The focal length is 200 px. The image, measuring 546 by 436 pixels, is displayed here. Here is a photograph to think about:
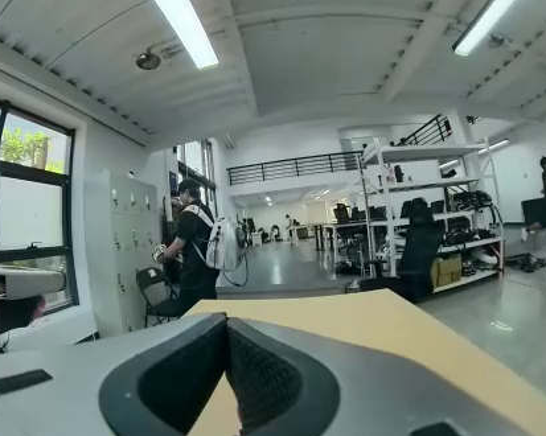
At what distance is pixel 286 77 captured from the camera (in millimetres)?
2129

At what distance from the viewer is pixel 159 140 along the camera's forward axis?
2689 mm

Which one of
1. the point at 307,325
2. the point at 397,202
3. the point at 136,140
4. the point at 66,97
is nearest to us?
the point at 307,325

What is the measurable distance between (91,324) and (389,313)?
2574mm

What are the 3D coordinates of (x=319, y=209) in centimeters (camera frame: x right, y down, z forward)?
(119.7, -22.0, 522.1)

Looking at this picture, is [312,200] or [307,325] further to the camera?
[312,200]

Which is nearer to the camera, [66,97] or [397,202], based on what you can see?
[66,97]

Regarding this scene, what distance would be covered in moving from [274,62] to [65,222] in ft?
9.529

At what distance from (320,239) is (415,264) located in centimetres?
341.6

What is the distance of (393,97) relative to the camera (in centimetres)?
242.7

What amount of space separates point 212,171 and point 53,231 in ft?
12.011

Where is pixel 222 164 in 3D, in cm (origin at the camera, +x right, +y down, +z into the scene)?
(-122.7, -135.2, 478.9)

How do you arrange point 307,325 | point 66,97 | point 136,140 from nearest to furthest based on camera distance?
point 307,325 → point 66,97 → point 136,140

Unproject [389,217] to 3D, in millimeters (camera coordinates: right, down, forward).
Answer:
(1281, -8, 2129)

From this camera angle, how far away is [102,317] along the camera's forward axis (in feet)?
4.851

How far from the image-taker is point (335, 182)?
4743mm

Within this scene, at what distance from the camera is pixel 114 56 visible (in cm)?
115.7

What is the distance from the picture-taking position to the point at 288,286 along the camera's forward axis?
8.832 ft

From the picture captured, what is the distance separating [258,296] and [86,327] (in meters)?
2.103

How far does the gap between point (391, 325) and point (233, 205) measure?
178.56 inches

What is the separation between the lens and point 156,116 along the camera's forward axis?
2.324 metres

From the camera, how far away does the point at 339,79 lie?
7.461 feet

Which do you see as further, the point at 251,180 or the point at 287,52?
the point at 251,180
